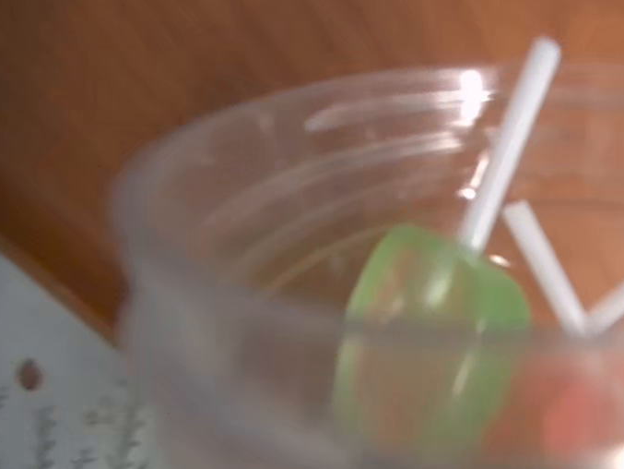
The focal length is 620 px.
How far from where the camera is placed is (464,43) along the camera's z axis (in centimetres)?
12.7

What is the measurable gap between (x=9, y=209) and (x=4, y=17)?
0.036m

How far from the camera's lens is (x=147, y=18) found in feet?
0.485

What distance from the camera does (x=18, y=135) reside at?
0.160 m

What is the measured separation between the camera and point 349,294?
0.146 meters

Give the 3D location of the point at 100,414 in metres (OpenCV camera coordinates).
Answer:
(-0.046, 0.040, 0.171)

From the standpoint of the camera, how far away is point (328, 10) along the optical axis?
0.444 feet

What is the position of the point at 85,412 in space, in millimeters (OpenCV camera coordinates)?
(-49, 40, 172)

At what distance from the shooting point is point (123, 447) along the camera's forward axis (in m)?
0.171

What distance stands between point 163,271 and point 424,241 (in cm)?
5.7

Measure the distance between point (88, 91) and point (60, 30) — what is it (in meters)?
0.012

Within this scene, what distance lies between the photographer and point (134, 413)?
0.552 ft

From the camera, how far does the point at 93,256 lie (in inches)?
6.24

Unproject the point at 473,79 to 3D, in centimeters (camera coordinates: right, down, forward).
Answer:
(3.3, -3.0, 12.8)

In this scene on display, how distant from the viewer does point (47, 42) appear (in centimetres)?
15.5
